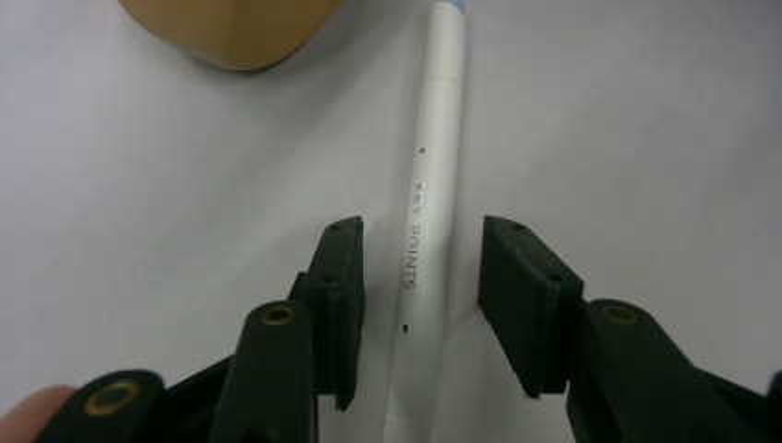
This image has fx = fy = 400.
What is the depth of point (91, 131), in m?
0.12
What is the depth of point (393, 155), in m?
0.12
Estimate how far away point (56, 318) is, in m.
0.11
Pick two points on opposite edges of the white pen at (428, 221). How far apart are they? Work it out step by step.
Real size ≈ 1.3 cm
Edge pixels: (407, 219), (452, 224)
Size in pixels = √((452 − 407)² + (224 − 219)²) = 45 px
